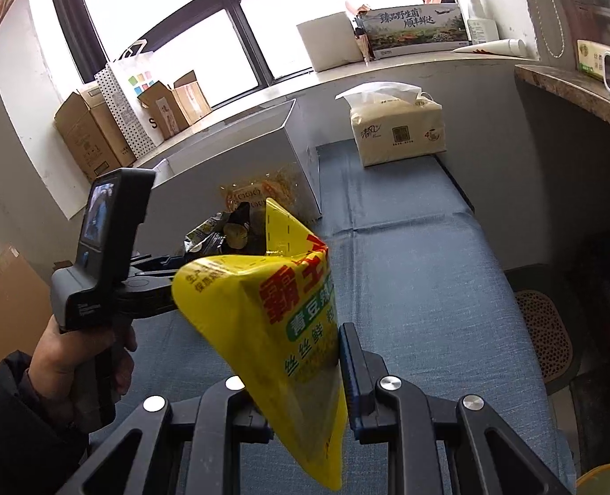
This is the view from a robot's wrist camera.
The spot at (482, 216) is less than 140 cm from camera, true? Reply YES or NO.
YES
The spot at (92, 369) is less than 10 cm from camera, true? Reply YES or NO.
NO
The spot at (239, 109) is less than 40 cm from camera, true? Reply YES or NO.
NO
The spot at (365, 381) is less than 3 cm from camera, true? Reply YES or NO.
NO
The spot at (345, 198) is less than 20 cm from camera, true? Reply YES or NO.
NO
